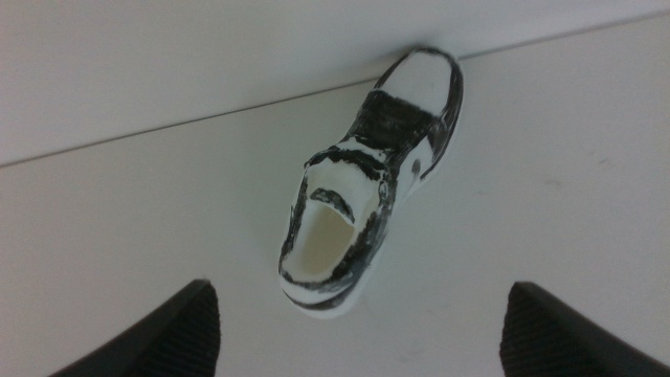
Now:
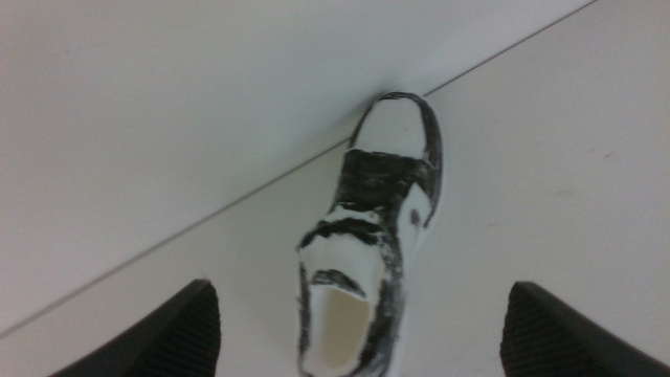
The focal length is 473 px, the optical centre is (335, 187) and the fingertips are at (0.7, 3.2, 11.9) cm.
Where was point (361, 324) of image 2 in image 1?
[343, 244]
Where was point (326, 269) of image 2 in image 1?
[326, 189]
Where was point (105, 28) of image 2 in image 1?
out of view
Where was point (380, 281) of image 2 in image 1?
[371, 212]
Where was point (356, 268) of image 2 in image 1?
[353, 195]
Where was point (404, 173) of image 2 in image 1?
[419, 125]
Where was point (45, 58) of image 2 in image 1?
out of view
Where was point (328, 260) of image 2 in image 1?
[330, 181]
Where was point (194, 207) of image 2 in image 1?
[213, 101]
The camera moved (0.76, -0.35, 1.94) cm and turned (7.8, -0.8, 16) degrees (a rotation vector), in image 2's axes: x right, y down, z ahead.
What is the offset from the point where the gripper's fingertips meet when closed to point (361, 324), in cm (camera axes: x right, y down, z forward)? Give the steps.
In image 1: (343, 244)
Lens distortion: small
With the camera's turn undone = (343, 244) rotated by (-7.8, 0.8, -16) degrees = (375, 305)
Parallax in y = 305 - 324 = -19 px
Pixels from centre = 305 - 187 = 118 px
Depth = (focal length * move down - pixels from centre * move ahead) / parallax = (473 * (-0.35) - 118 * 1.94) / (-19) = (-165.55 - 228.92) / (-19) = -394.47 / (-19) = 20.8 cm
Right of the camera = (x - centre x) * depth / focal length = (361 - 335) * 20.8 / 473 = 1.1 cm
Down from the camera = (y - centre y) * depth / focal length = (324 - 187) * 20.8 / 473 = 6.0 cm
Offset = (right, down, depth) - fingertips = (1.1, 6.0, 20.8) - (0.7, 3.2, 11.9) = (0.4, 2.8, 8.9) cm
Between the fingers? no
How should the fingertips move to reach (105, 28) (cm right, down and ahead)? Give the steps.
In image 1: out of view, so can't triangulate
Depth by eye ≈ 17.1 cm
Right of the camera = (x - centre x) * depth / focal length = (105 - 335) * 17.1 / 473 = -8.3 cm
Down from the camera = (y - centre y) * depth / focal length = (28 - 187) * 17.1 / 473 = -5.7 cm
Offset = (right, down, depth) - fingertips = (-8.3, -5.7, 17.1) - (0.7, 3.2, 11.9) = (-9.0, -8.9, 5.2) cm
Between the fingers? no
